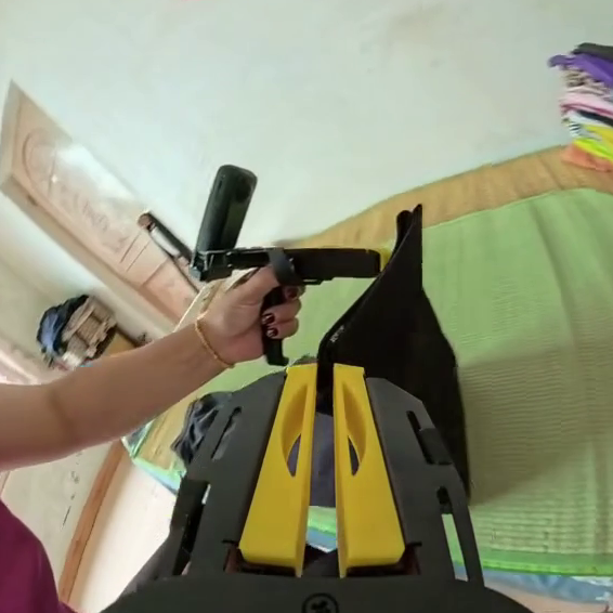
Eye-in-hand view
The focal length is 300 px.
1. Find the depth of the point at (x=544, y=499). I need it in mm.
263
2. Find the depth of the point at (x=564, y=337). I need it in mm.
408
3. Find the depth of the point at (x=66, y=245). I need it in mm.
2279
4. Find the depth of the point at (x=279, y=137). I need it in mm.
1187
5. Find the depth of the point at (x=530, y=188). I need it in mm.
738
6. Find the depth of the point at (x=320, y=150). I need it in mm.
1179
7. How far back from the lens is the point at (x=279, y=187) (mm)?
1373
